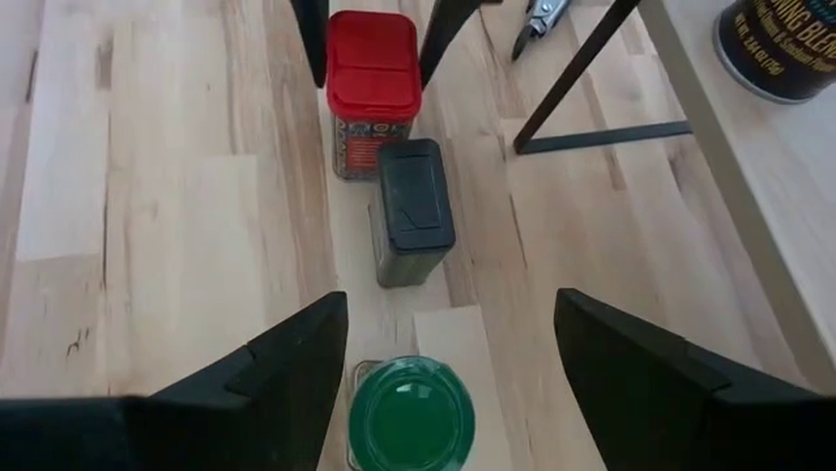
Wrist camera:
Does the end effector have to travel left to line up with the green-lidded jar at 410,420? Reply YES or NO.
YES
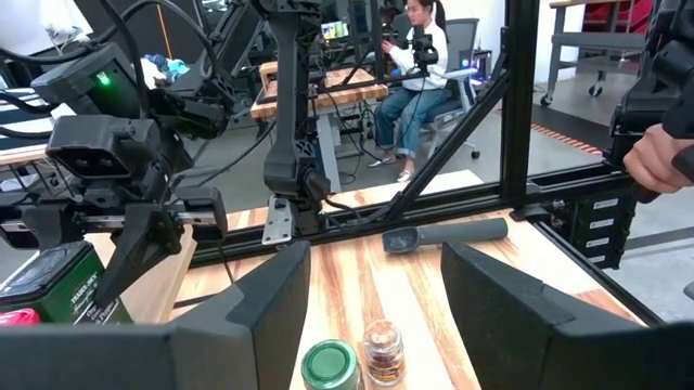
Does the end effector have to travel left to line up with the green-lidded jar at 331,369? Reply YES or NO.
YES
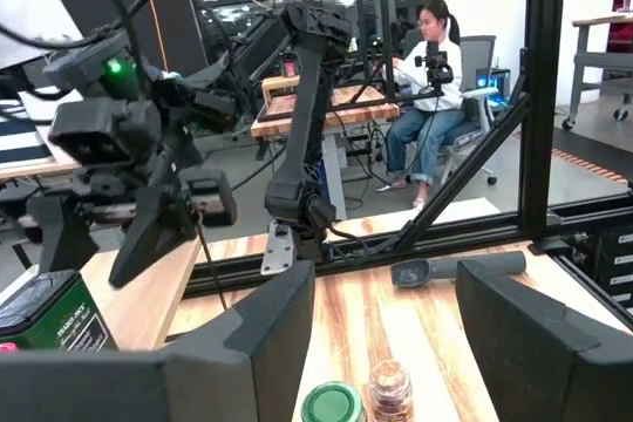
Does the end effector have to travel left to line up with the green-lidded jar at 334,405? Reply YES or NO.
YES
